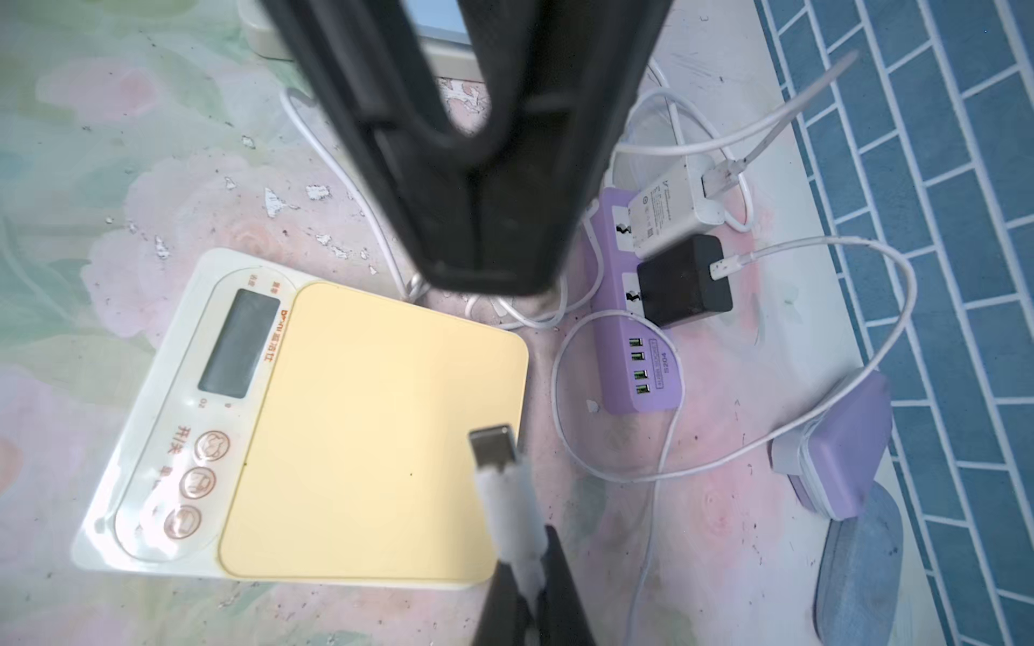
true width of the plug: 1.2 centimetres.
the black charger camera depth: 23.6 centimetres.
the plug/the purple power strip farther from lens: The purple power strip.
measured distance the plug at pixel (491, 444) to the purple power strip at pixel (637, 358): 20.4 centimetres.
